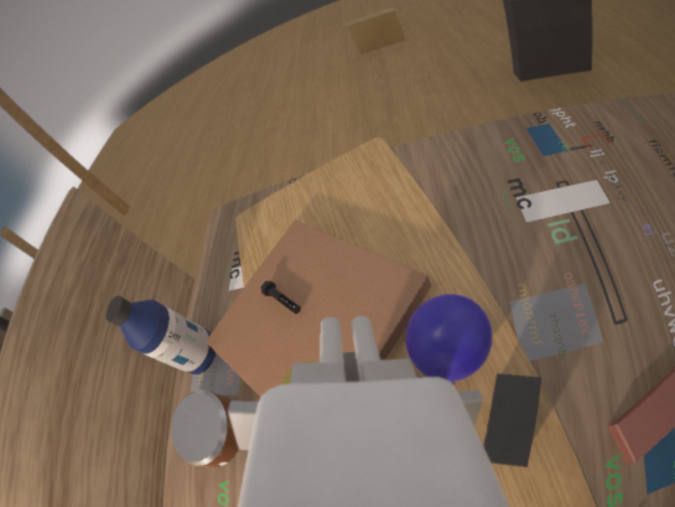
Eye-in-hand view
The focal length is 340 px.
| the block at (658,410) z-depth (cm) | 16.0 |
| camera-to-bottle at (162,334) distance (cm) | 32.0 |
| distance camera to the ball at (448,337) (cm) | 22.4 |
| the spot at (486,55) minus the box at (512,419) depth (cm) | 147.7 |
